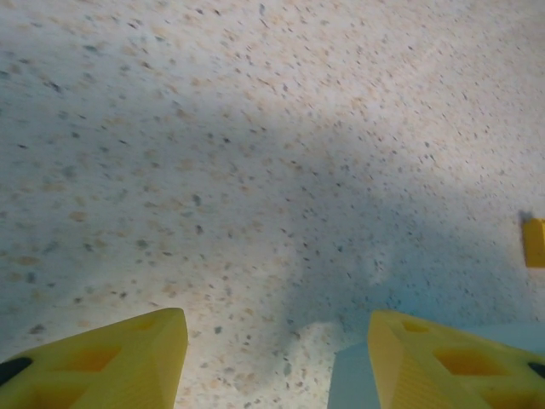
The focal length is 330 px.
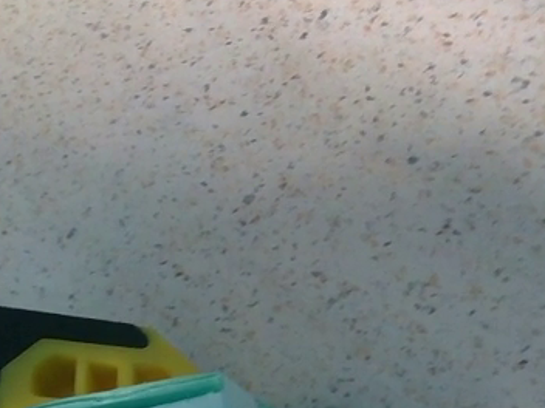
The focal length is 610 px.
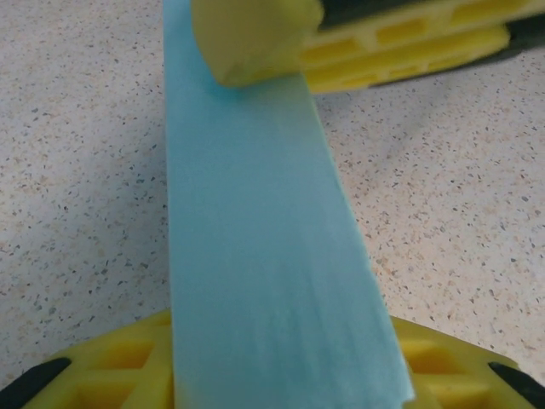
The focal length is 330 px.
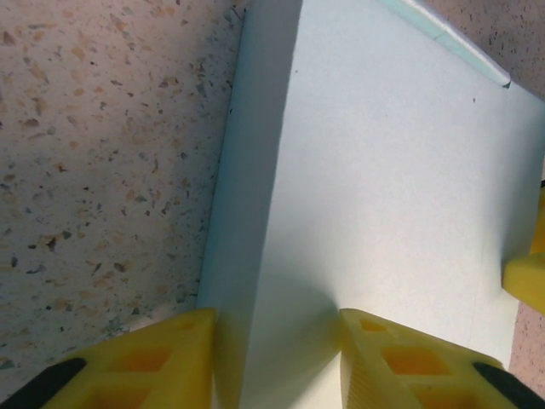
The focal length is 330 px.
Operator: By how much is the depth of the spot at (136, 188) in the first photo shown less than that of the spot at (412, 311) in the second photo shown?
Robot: 72 millimetres
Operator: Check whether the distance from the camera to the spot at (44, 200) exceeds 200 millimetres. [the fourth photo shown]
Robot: no
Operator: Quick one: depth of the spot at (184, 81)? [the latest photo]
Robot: 105 millimetres
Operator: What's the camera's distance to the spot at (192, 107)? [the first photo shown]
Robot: 137 millimetres
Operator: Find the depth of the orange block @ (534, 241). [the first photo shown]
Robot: 281 millimetres
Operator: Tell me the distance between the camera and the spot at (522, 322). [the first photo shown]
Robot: 268 millimetres
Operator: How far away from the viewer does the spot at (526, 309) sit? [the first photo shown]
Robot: 275 millimetres
